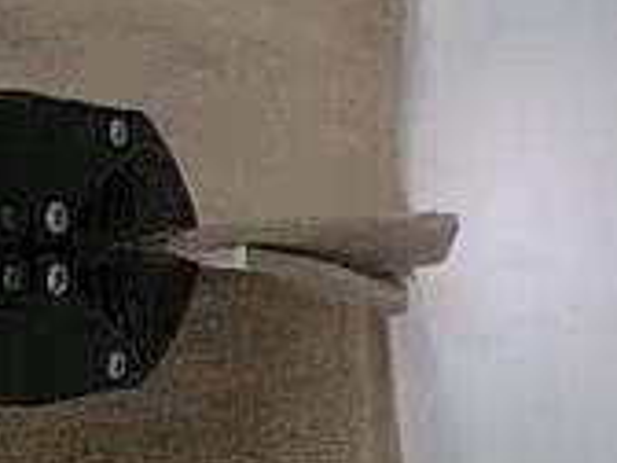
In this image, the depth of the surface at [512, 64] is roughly 0.407 m.
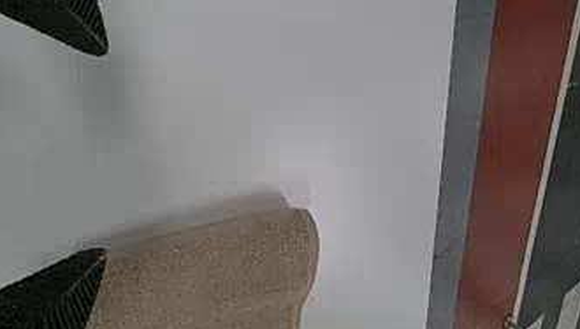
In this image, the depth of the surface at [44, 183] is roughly 0.212 m.
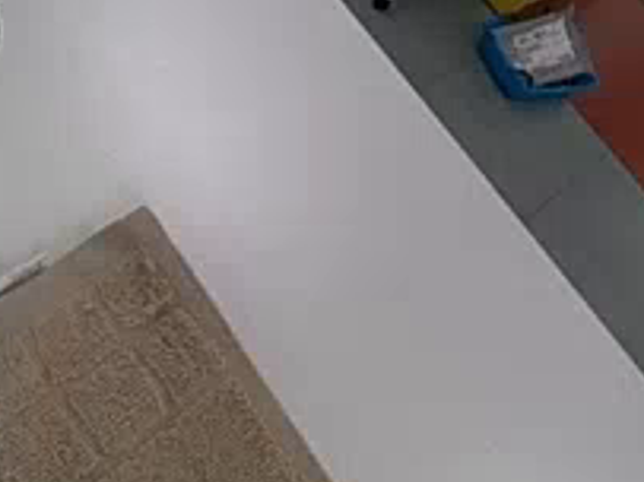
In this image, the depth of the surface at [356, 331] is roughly 0.302 m.
